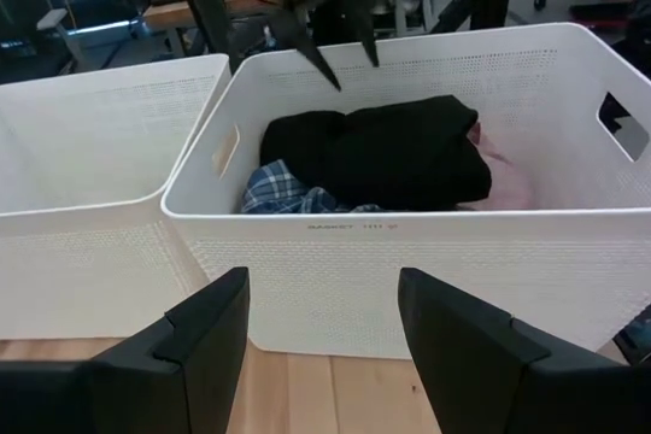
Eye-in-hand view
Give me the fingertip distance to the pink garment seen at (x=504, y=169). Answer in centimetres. 42.4 centimetres
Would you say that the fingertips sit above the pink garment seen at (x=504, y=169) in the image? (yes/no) no
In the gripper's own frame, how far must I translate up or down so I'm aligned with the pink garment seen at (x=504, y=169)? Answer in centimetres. down 4.3 centimetres
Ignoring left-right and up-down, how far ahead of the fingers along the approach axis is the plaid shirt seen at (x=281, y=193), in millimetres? 289 millimetres
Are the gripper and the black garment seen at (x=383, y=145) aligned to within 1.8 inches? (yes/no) no
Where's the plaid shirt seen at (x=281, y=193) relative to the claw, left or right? left
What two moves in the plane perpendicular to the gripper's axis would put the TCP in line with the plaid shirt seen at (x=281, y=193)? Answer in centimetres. left 2.0 centimetres, down 5.5 centimetres
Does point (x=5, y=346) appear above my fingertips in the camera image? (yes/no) no
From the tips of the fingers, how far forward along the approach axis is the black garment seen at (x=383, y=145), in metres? 0.299 metres
